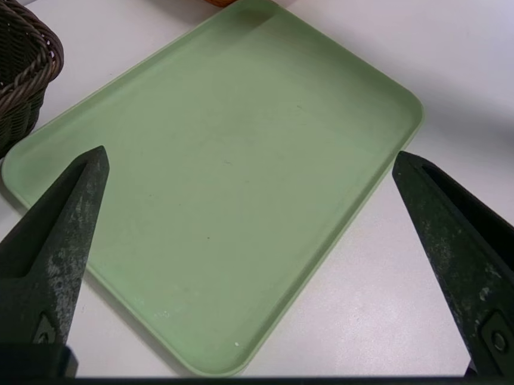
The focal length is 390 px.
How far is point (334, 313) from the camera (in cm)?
31.8
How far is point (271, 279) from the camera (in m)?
0.324
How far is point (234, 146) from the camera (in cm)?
38.6
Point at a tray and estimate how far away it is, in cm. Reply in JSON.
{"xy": [253, 127], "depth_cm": 40.1}
